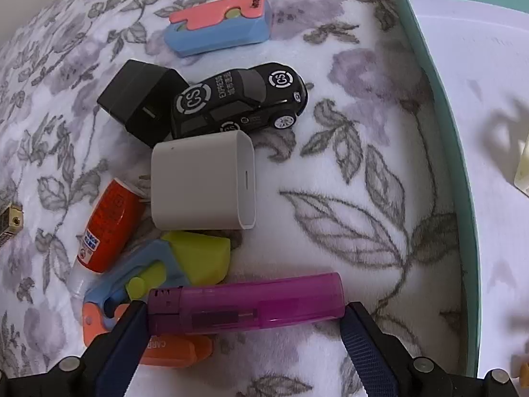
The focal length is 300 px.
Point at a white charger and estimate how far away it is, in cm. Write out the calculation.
Pixel: (202, 181)
Edge pixels: (203, 134), (203, 230)
Apparent size = 230 - 134 = 96 px
True size ≈ 4.1 cm
Distance = focal length × true size / apparent size = 300 × 4.1 / 96 = 12.8 cm
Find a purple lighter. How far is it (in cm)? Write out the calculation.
Pixel: (245, 304)
Edge pixels: (244, 282), (249, 330)
Apparent size = √((249 - 244)² + (330 - 282)²) = 48 px
True size ≈ 1.9 cm
Distance = focal length × true size / apparent size = 300 × 1.9 / 48 = 11.9 cm
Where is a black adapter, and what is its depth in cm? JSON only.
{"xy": [142, 99], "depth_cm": 14.1}
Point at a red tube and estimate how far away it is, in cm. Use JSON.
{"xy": [105, 222], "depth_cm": 14.9}
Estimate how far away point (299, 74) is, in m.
0.146
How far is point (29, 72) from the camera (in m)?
0.289
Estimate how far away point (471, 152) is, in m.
0.106
